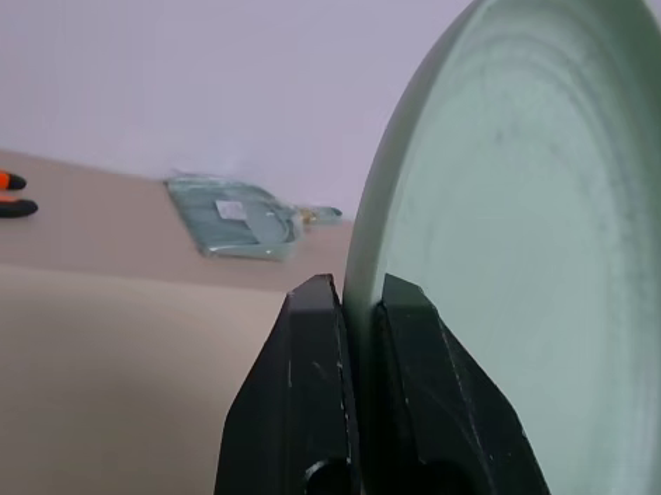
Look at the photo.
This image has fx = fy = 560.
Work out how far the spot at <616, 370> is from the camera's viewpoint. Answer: It's 20.5 centimeters away.
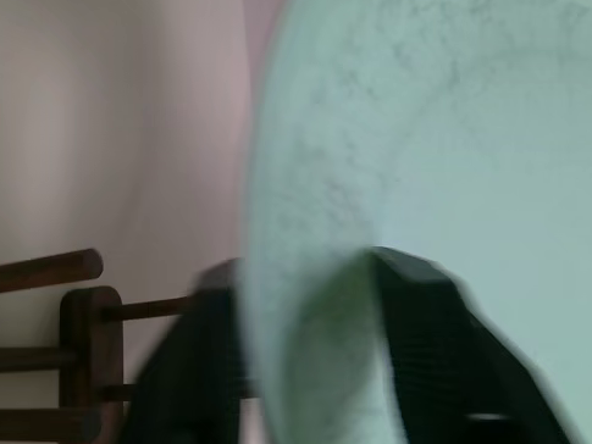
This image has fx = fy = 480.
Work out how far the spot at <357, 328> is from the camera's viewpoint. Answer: It's 9.5 centimeters away.
